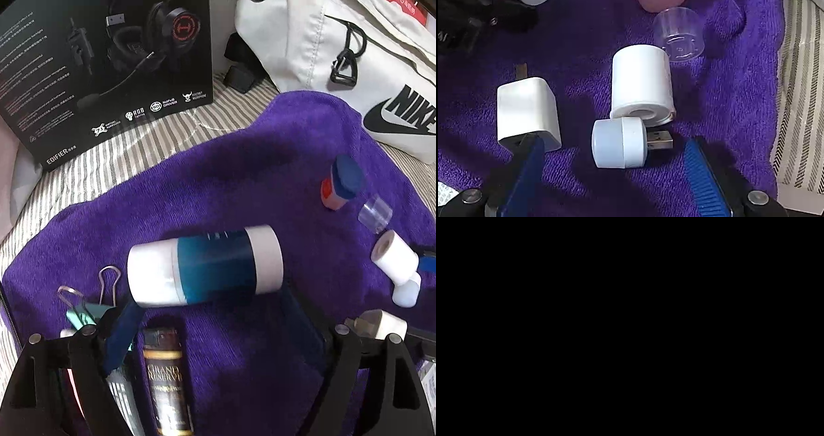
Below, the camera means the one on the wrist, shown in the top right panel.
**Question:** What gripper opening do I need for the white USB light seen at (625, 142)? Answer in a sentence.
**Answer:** My estimate is 22 mm.

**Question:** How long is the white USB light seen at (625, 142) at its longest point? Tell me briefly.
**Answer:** Approximately 35 mm.

